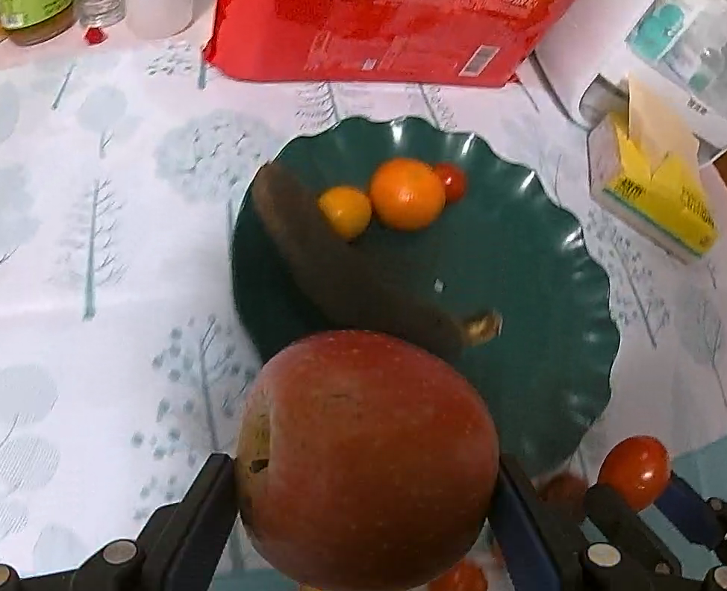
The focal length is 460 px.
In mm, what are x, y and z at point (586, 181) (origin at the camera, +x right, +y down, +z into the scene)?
(205, -110, 382)

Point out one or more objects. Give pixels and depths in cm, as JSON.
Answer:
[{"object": "green plate", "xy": [575, 296], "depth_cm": 29.0}, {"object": "apple", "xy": [366, 460], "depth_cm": 8.1}]

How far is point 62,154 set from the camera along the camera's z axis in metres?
0.252

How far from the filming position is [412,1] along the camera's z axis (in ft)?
0.907

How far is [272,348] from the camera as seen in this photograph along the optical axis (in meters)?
0.206

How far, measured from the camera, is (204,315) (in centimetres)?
23.0

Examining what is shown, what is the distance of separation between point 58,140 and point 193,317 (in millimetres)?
176

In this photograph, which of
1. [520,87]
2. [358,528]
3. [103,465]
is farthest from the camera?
[520,87]

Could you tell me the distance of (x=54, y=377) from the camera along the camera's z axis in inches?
7.55

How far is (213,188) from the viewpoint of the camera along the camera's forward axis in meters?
0.268

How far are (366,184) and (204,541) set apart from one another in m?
0.244

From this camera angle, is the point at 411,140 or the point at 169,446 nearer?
the point at 169,446

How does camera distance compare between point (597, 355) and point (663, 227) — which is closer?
point (597, 355)

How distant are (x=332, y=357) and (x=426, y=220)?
0.623ft

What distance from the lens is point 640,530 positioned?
0.136 metres

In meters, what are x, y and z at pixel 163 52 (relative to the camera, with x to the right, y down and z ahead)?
(-0.164, -0.208, 0.320)

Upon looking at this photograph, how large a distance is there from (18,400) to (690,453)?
0.453m

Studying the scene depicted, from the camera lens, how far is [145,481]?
0.603 feet
